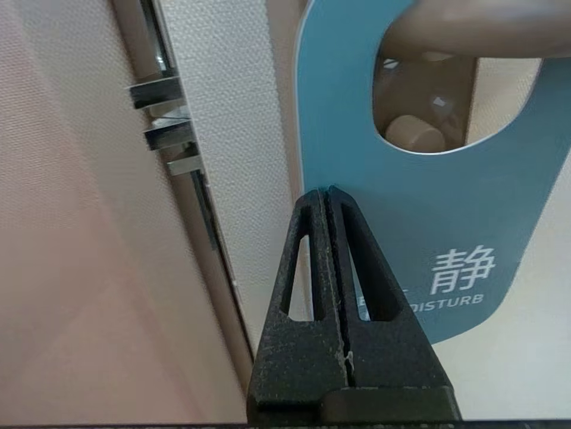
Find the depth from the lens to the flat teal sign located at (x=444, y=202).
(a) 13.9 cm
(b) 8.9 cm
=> (a) 13.9 cm
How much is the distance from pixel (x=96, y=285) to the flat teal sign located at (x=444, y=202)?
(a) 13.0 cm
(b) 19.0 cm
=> (b) 19.0 cm
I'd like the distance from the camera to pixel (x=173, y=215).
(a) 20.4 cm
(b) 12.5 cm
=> (a) 20.4 cm
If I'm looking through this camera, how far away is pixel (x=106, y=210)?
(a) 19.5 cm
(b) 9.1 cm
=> (a) 19.5 cm
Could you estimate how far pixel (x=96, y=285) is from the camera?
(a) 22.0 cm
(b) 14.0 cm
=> (a) 22.0 cm
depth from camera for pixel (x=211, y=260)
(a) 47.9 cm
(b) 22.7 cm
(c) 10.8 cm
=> (b) 22.7 cm
